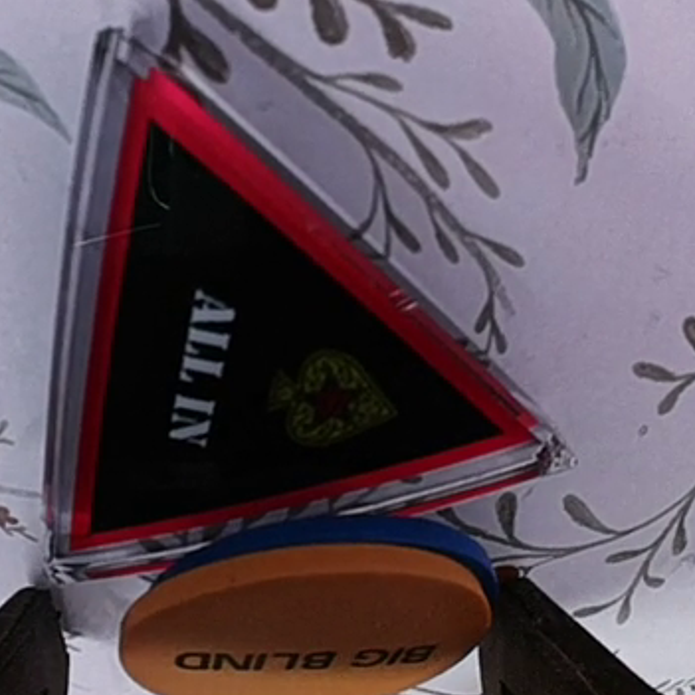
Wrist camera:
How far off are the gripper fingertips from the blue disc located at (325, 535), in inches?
Estimated at 1.2 in.
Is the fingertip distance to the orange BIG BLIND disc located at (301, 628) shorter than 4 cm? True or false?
True
